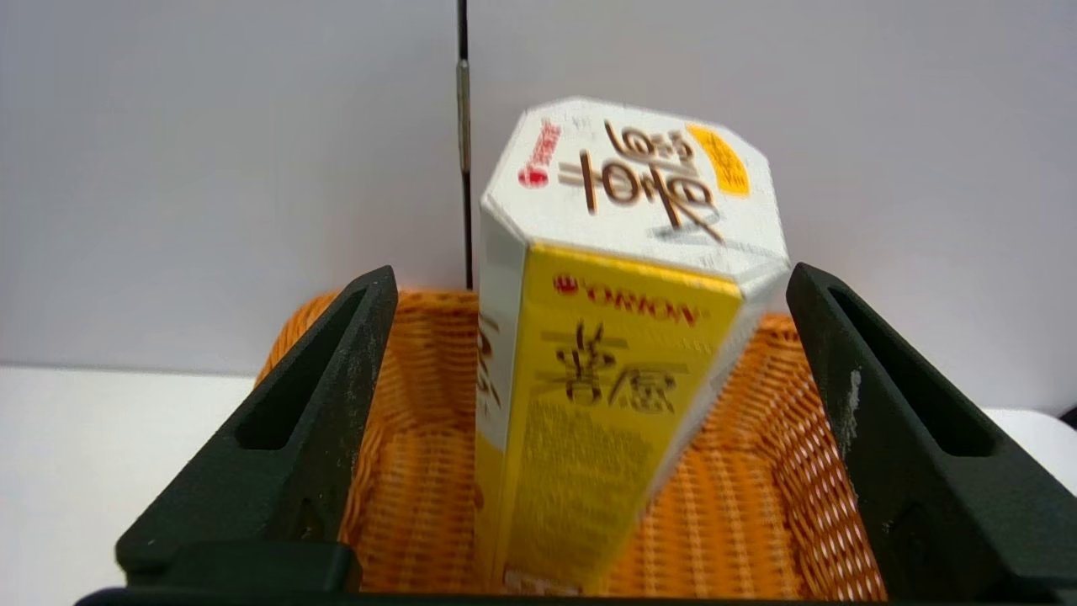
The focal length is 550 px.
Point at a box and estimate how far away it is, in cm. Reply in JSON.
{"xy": [607, 378], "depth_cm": 12.1}
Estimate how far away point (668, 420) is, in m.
0.126
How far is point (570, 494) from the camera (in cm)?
16.0
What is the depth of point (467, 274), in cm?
28.9
